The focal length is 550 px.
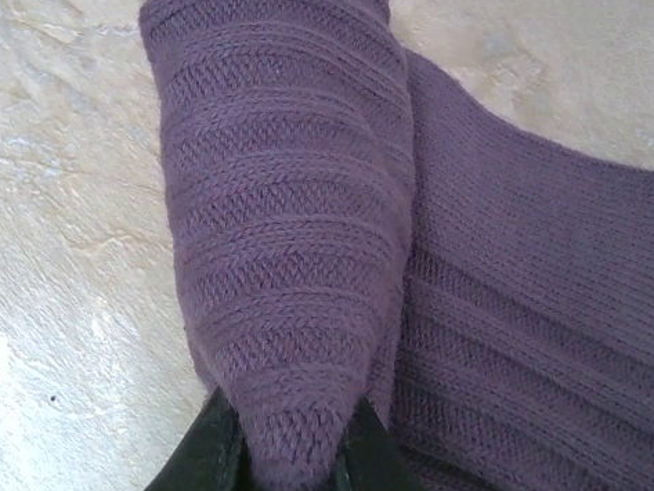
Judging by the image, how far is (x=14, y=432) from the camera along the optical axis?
0.11m

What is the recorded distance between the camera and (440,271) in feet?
0.39

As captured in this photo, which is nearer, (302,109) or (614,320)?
(302,109)

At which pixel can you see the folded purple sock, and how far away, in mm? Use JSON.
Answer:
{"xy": [284, 204], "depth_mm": 84}

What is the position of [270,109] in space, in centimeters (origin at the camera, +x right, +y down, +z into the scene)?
(-0.9, -2.2, 8.8)

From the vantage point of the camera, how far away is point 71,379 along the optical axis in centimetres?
11.4

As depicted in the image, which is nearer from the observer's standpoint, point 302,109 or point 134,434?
point 302,109

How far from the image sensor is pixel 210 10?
0.301 feet

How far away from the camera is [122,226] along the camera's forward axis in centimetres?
12.5

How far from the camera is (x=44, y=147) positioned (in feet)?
0.42

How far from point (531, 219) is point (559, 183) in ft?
0.04

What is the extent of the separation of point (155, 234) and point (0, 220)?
0.123 ft

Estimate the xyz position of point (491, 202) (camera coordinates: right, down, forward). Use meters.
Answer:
(0.037, -0.010, 0.126)

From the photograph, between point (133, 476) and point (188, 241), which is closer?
point (188, 241)

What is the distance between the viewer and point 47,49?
13.8 centimetres

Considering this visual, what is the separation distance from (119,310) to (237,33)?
66mm

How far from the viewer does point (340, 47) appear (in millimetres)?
102
